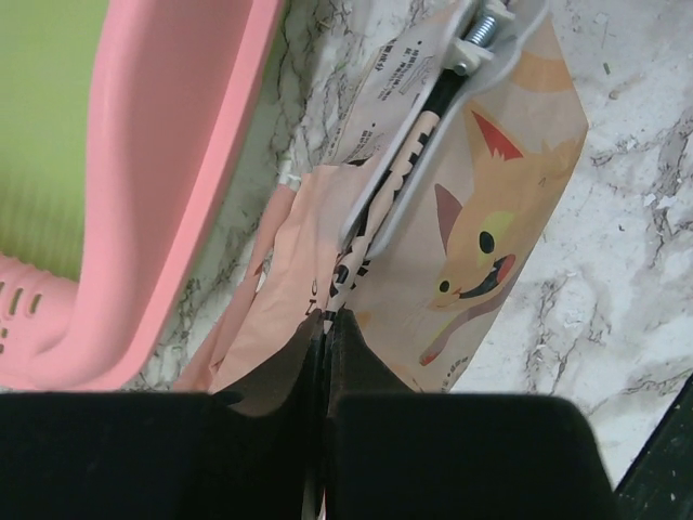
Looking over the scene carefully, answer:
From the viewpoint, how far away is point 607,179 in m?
0.275

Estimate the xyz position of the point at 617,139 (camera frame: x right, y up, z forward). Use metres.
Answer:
(0.172, 0.081, 0.270)

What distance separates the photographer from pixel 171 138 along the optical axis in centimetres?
19.6

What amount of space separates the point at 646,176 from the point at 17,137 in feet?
1.481

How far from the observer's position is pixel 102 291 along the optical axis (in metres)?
0.213

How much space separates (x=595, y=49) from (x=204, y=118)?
240mm

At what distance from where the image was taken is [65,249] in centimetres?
33.2

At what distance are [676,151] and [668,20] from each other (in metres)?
0.078

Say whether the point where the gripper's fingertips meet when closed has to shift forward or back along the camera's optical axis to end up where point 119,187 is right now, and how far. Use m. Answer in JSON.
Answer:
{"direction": "forward", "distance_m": 0.035}

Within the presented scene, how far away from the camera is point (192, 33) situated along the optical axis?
0.591 feet

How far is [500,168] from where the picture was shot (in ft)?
0.540

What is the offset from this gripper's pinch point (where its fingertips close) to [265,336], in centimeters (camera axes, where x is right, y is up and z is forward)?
(-2.6, -1.0, 1.9)

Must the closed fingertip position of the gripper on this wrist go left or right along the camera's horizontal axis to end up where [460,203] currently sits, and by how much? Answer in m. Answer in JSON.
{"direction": "right", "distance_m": 0.049}

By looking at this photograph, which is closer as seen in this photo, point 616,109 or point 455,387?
point 616,109

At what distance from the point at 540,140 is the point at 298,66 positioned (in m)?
0.185

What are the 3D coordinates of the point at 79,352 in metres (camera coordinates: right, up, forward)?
(-0.148, -0.047, 0.229)

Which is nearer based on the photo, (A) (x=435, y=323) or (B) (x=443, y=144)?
(B) (x=443, y=144)

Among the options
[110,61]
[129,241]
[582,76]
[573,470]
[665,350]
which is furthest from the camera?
[665,350]

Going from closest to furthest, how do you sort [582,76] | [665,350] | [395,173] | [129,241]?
[395,173] → [129,241] → [582,76] → [665,350]

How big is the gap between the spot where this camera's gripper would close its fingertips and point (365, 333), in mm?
20

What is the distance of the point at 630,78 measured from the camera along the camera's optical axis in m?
0.263

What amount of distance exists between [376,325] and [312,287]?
0.095 ft

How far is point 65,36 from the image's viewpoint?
0.993ft

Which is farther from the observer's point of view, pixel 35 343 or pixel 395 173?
pixel 35 343

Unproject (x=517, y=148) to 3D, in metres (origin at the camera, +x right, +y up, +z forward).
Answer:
(0.065, 0.046, 0.166)

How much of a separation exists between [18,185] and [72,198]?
46mm

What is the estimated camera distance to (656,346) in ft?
0.950
